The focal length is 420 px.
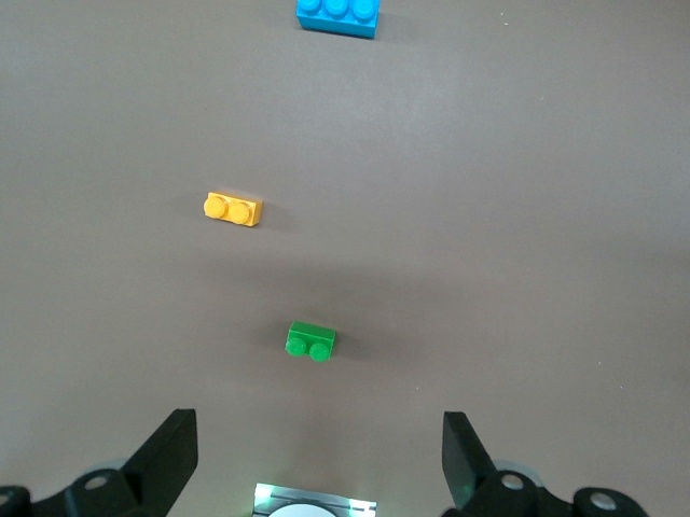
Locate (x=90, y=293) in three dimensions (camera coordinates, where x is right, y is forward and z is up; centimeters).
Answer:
(-37.4, 60.1, -4.4)

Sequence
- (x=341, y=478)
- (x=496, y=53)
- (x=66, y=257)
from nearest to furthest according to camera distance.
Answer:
(x=496, y=53) → (x=66, y=257) → (x=341, y=478)

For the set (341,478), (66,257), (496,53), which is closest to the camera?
(496,53)

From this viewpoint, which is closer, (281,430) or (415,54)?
(415,54)

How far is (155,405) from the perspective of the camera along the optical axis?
2.092 feet

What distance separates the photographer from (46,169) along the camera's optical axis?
0.56m

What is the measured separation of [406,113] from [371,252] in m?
0.19

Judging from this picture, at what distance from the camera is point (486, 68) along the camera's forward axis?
0.52 metres

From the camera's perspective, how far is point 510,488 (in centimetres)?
10.1

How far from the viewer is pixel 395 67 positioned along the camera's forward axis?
527 mm

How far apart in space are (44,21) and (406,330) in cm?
62.1

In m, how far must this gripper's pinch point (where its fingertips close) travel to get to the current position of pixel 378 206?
0.43

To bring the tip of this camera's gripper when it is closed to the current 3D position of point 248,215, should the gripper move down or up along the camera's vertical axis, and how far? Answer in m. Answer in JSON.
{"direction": "up", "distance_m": 0.122}

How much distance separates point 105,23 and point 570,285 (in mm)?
706

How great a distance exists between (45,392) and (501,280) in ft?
2.31

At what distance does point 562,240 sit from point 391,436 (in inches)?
14.96

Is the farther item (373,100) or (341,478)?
(341,478)

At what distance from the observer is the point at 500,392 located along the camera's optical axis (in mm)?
619

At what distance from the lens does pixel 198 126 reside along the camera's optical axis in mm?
548

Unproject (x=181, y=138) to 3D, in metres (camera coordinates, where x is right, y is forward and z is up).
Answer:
(-0.221, 0.552, 0.166)

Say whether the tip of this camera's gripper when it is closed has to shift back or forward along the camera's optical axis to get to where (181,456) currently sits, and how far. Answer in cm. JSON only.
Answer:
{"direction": "back", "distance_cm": 2.8}

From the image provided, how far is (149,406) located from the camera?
63.8 centimetres

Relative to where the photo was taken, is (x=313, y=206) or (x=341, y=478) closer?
(x=313, y=206)

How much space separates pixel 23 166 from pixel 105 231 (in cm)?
13.5

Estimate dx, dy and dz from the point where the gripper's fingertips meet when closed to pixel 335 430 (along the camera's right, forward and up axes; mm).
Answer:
(-9, 474, -194)

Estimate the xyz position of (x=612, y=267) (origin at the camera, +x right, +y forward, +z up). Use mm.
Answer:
(367, 575, -6)

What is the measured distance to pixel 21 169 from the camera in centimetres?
56.4
